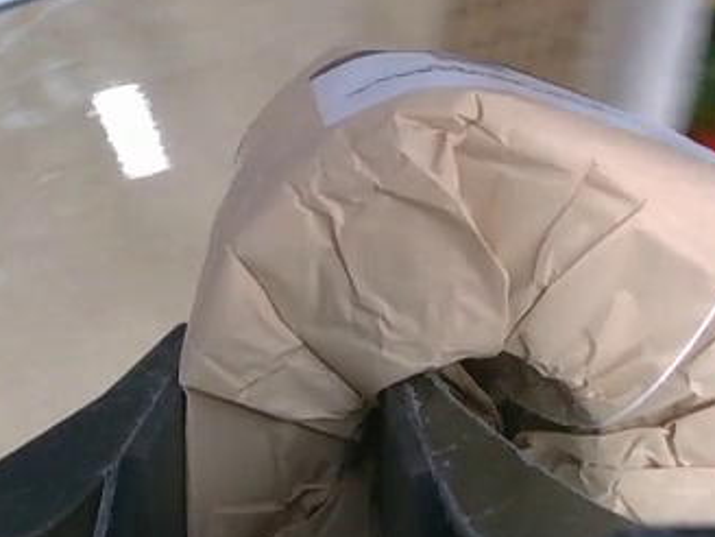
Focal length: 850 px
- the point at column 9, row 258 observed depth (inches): 14.7
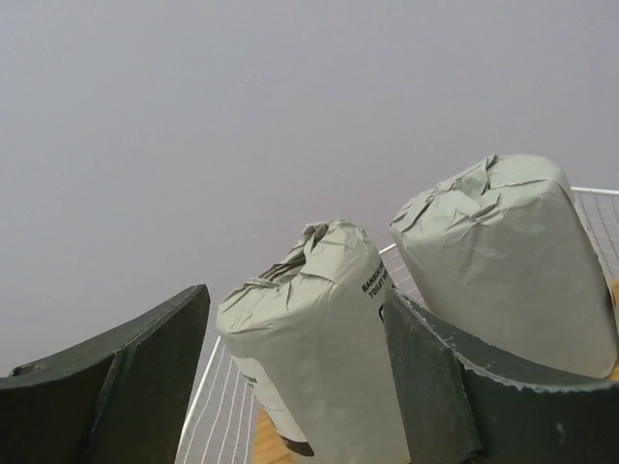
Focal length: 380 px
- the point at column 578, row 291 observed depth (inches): 7.2
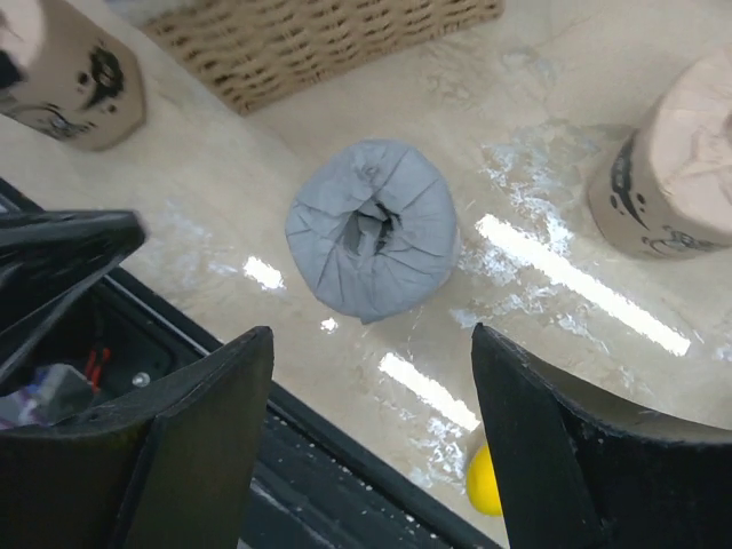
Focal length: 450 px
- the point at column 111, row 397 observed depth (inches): 16.5
